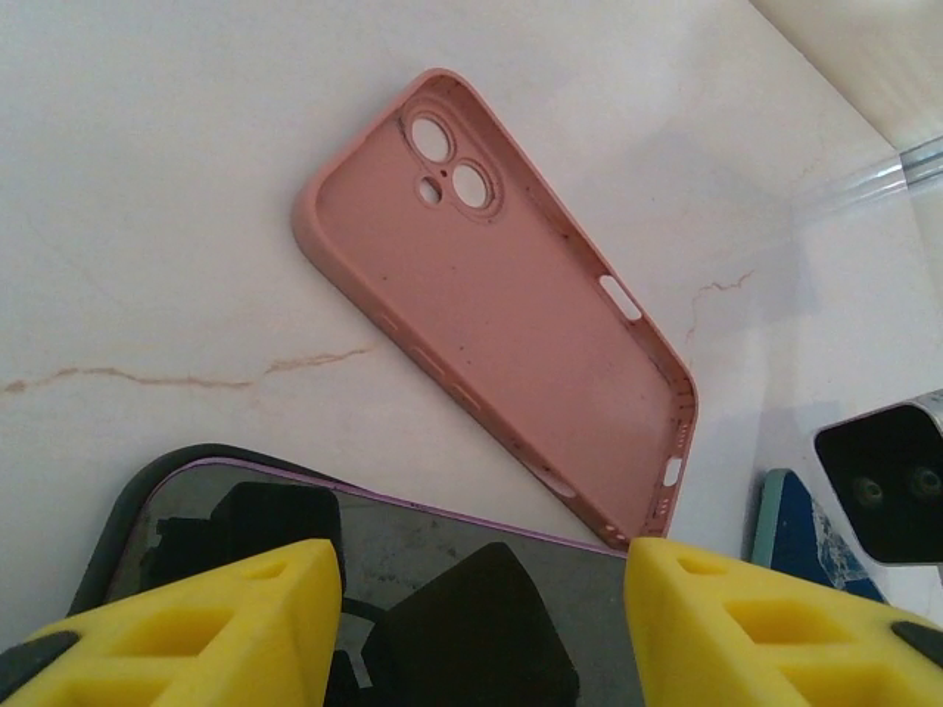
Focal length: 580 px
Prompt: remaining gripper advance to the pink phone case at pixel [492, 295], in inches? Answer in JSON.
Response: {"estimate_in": 4}

